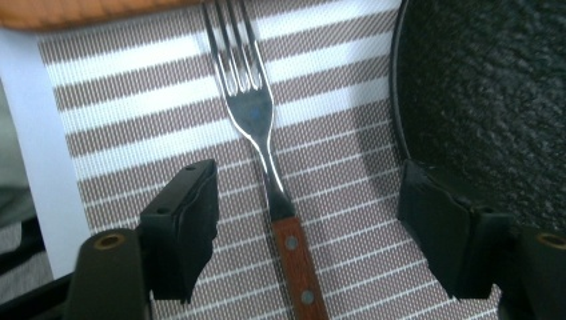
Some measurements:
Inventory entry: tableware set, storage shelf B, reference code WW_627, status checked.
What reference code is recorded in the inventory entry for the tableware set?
The recorded reference code is WW_627.

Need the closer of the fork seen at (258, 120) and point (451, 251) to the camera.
point (451, 251)

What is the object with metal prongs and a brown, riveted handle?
It is a fork.

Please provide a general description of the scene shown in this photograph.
A fork with a brown handle lies on a striped woven mat between two black gripper fingers. A black, textured, rounded object occupies the right side of the view. Part of an orange-brown object is visible along the upper left edge.

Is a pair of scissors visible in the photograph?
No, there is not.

